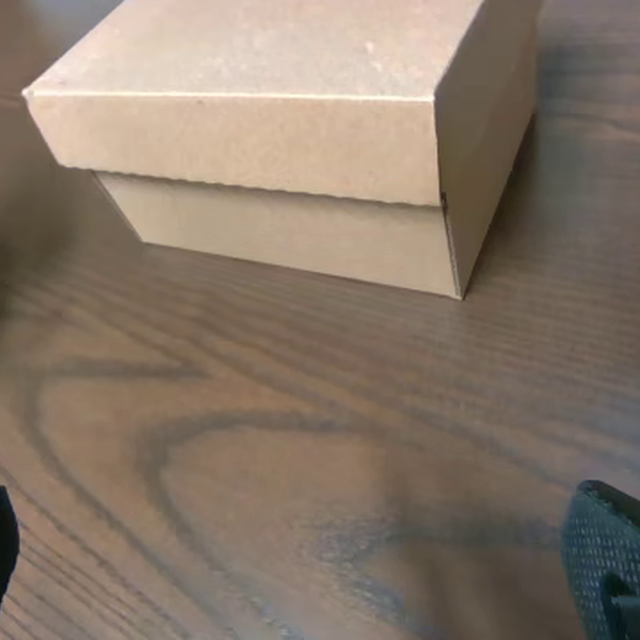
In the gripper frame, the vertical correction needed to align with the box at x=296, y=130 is 5 cm up.
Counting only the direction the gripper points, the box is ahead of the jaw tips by 14 cm.
